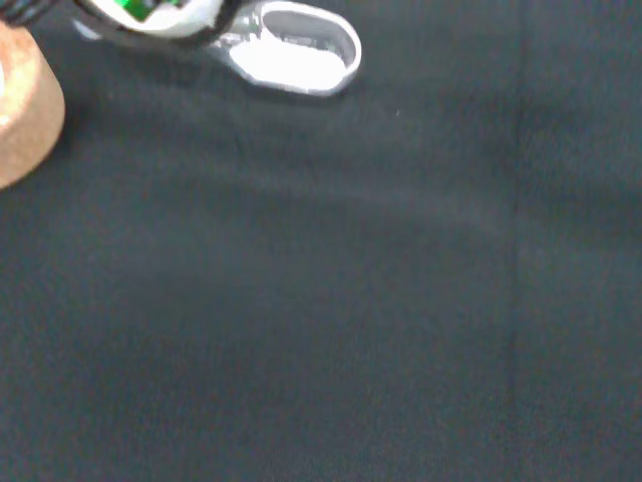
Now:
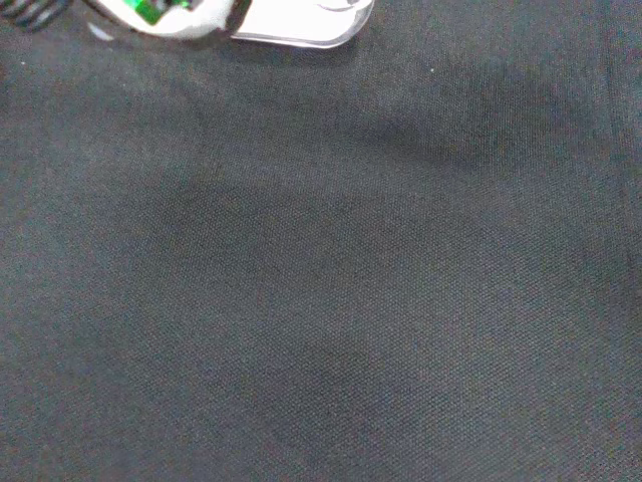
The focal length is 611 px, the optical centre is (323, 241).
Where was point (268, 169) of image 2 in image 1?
[282, 185]
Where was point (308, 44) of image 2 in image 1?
[309, 92]
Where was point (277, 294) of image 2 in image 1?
[287, 272]
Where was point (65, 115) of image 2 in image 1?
[141, 142]
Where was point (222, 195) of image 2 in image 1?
[251, 203]
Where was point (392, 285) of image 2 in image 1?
[363, 268]
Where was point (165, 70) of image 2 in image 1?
[209, 109]
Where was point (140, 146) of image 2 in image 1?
[195, 165]
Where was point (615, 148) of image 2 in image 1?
[520, 176]
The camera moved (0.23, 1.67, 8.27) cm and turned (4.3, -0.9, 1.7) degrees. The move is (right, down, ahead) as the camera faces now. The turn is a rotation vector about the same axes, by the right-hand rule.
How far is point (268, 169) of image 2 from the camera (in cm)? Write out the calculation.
Same point in image 1: (282, 185)
Lens distortion: small
With the camera's turn undone = (282, 185) rotated by (-4.3, 0.9, -1.7) degrees = (291, 232)
Parallax in y = 232 - 169 = 63 px
Pixels from centre = 232 - 241 = -9 px
Depth = (focal length × move down - pixels from centre × move ahead) / parallax = (611 × 1.67 - (-9) × 8.27) / 63 = (1020.37 - (-74.43)) / 63 = 1094.8 / 63 = 17.4 cm
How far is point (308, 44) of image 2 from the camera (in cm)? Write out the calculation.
Same point in image 1: (309, 92)
Lens distortion: small
With the camera's turn undone = (309, 92) rotated by (-4.3, 0.9, -1.7) degrees = (315, 140)
Parallax in y = 140 - 44 = 96 px
Pixels from centre = 140 - 241 = -101 px
Depth = (focal length × move down - pixels from centre × move ahead) / parallax = (611 × 1.67 - (-101) × 8.27) / 96 = (1020.37 - (-835.27)) / 96 = 1855.64 / 96 = 19.3 cm
